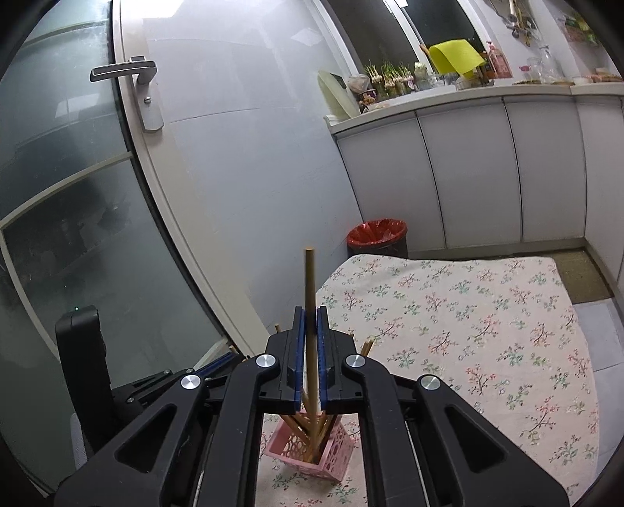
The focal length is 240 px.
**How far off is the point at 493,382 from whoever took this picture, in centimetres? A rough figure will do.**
25

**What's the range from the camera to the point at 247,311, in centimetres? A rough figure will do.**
44

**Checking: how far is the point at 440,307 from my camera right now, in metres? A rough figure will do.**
0.44

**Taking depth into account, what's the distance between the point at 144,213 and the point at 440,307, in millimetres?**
567

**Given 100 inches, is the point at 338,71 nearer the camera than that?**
Yep

